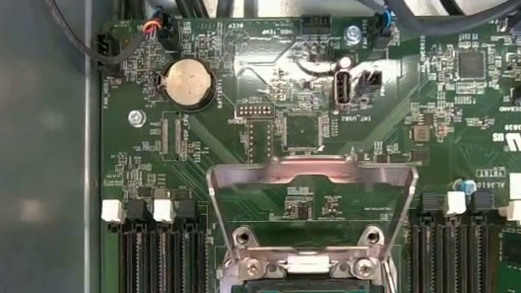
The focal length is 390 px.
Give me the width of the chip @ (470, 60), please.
0.011 meters.
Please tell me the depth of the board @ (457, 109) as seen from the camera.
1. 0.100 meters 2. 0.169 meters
2
